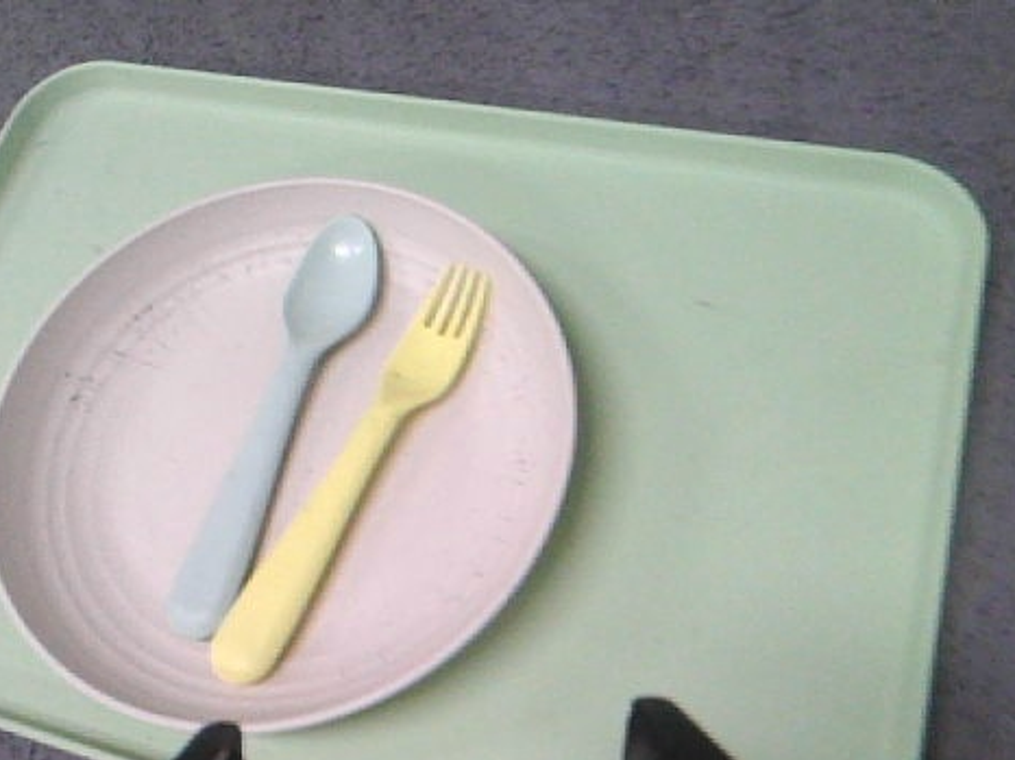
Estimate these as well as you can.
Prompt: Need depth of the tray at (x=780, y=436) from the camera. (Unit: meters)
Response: Measured from the camera, the tray at (x=780, y=436) is 0.344 meters away.

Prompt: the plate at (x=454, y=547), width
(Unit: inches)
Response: The real-world width of the plate at (x=454, y=547) is close to 7.6 inches.

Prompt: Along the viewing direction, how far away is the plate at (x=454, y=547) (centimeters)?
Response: The camera is separated from the plate at (x=454, y=547) by 34.7 centimeters.

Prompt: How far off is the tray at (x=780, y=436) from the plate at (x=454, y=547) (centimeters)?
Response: Measured point to point, the plate at (x=454, y=547) and the tray at (x=780, y=436) are 11.0 centimeters apart.

